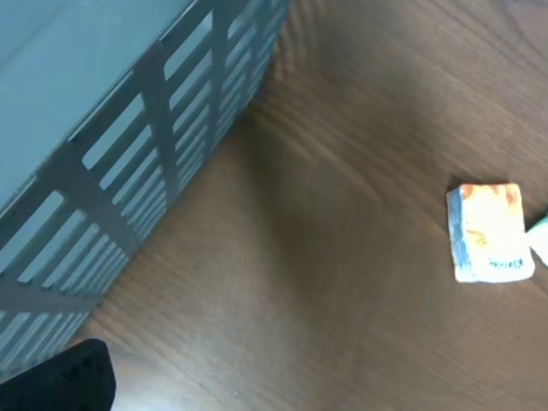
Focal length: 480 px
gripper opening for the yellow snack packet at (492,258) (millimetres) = 56
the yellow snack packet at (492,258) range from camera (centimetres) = 36.1
